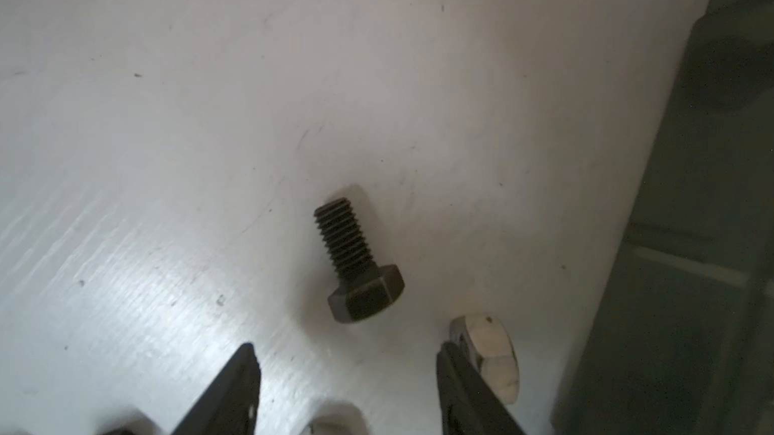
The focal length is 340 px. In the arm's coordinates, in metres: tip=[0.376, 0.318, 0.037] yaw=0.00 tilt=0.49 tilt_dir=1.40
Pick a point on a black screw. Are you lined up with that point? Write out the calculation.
Black screw: at (358, 262)
Where the gripper would land: (338, 322)
Error right in the image ~ 0.005 m
Error up in the image ~ 0.024 m
Image right, in the arm's axes = (cos(yaw), sin(yaw)) = (cos(0.00), sin(0.00)) = (1.000, 0.000)
Image up, in the arm's axes = (-sin(yaw), cos(yaw)) = (0.000, 1.000)
Move = error right * image right + error up * image up = 0.005 * (1.000, 0.000) + 0.024 * (0.000, 1.000) = (0.005, 0.024) m
Target = tip + move = (0.376, 0.318) + (0.005, 0.024) = (0.381, 0.342) m
Distance to move = sqrt(0.005**2 + 0.024**2) = 0.025 m
Lined up (within 0.02 m)? 0.025 >= 0.02, so no
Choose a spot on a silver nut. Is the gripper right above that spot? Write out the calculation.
Silver nut: at (487, 355)
Where the gripper would land: (338, 322)
Error right in the image ~ 0.042 m
Error up in the image ~ -0.001 m
Image right, in the arm's axes = (cos(yaw), sin(yaw)) = (cos(0.00), sin(0.00)) = (1.000, 0.000)
Image up, in the arm's axes = (-sin(yaw), cos(yaw)) = (0.000, 1.000)
Move = error right * image right + error up * image up = 0.042 * (1.000, 0.000) + (-0.001) * (0.000, 1.000) = (0.042, -0.001) m
Target = tip + move = (0.376, 0.318) + (0.042, -0.001) = (0.418, 0.317) m
Distance to move = sqrt(0.042**2 + (-0.001)**2) = 0.042 m
Lined up (within 0.02 m)? 0.042 >= 0.02, so no
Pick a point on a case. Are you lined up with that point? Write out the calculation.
Case: at (717, 242)
Where the gripper would land: (338, 322)
Error right in the image ~ 0.101 m
Error up in the image ~ 0.032 m
Image right, in the arm's axes = (cos(yaw), sin(yaw)) = (cos(0.00), sin(0.00)) = (1.000, 0.000)
Image up, in the arm's axes = (-sin(yaw), cos(yaw)) = (0.000, 1.000)
Move = error right * image right + error up * image up = 0.101 * (1.000, 0.000) + 0.032 * (0.000, 1.000) = (0.101, 0.032) m
Target = tip + move = (0.376, 0.318) + (0.101, 0.032) = (0.477, 0.350) m
Distance to move = sqrt(0.101**2 + 0.032**2) = 0.106 m
Lined up (within 0.02 m)? 0.106 >= 0.02, so no
